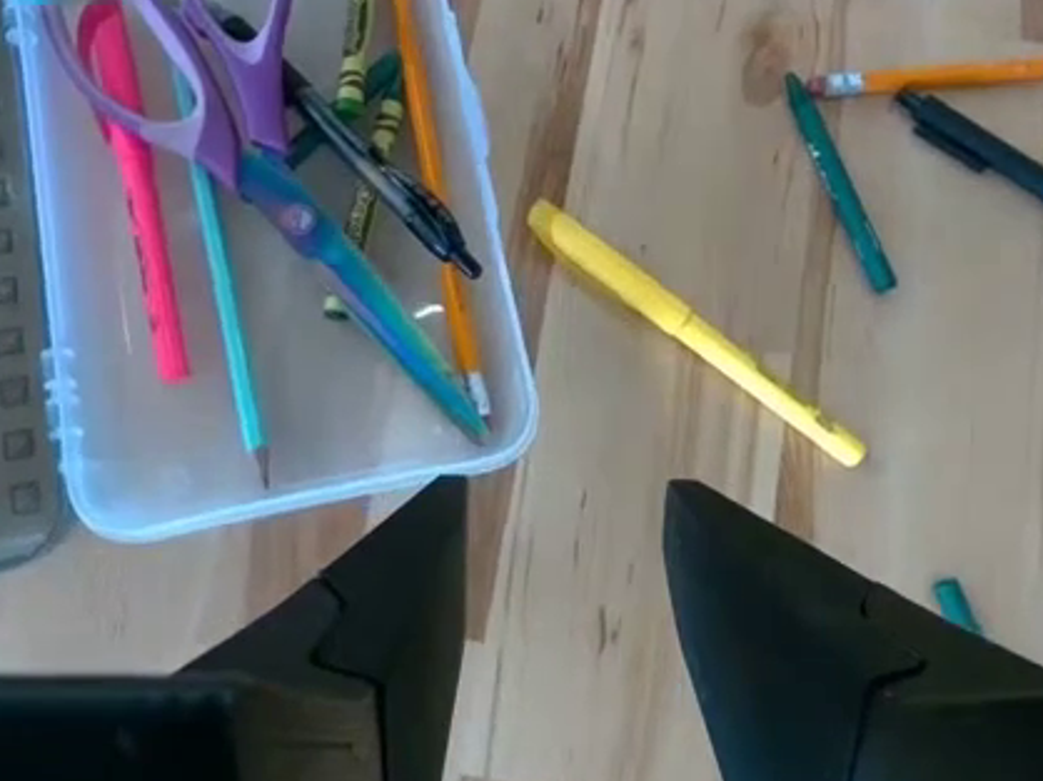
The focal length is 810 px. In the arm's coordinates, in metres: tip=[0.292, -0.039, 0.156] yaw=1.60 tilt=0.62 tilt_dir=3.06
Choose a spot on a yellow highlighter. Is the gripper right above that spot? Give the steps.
Yellow highlighter: pixel (704, 335)
Going straight down, the gripper lands at: (502, 570)
Error right in the image ~ 0.066 m
Error up in the image ~ 0.075 m
Image right, in the arm's axes = (cos(yaw), sin(yaw)) = (cos(1.60), sin(1.60)) = (-0.029, 1.000)
Image up, in the arm's axes = (-sin(yaw), cos(yaw)) = (-1.000, -0.029)
Move = error right * image right + error up * image up = 0.066 * (-0.029, 1.000) + 0.075 * (-1.000, -0.029) = (-0.077, 0.064) m
New position = tip + move = (0.292, -0.039) + (-0.077, 0.064) = (0.215, 0.025) m
Length of the move = sqrt((-0.077)**2 + 0.064**2) = 0.100 m
Lined up (within 0.02 m)? 0.100 >= 0.02, so no
